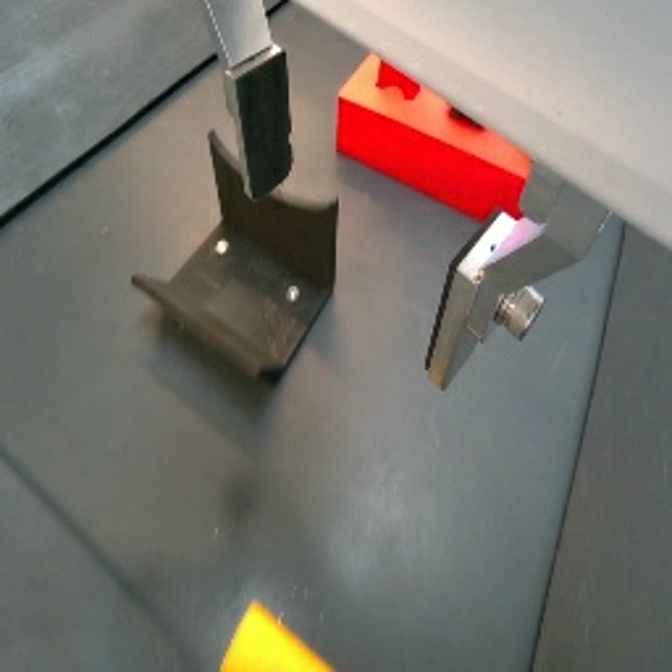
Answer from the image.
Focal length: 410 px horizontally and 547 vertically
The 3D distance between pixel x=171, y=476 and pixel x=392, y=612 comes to 15.7 cm.
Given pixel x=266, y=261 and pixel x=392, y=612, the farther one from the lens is pixel x=266, y=261.
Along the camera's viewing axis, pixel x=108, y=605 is 22.3 cm out.
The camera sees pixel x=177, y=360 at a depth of 31.8 cm.
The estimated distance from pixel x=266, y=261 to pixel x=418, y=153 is 16.9 cm.
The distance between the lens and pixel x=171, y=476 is 27.7 cm.
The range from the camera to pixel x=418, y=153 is 39.6 cm.
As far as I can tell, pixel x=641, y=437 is 26.0 cm from the camera.
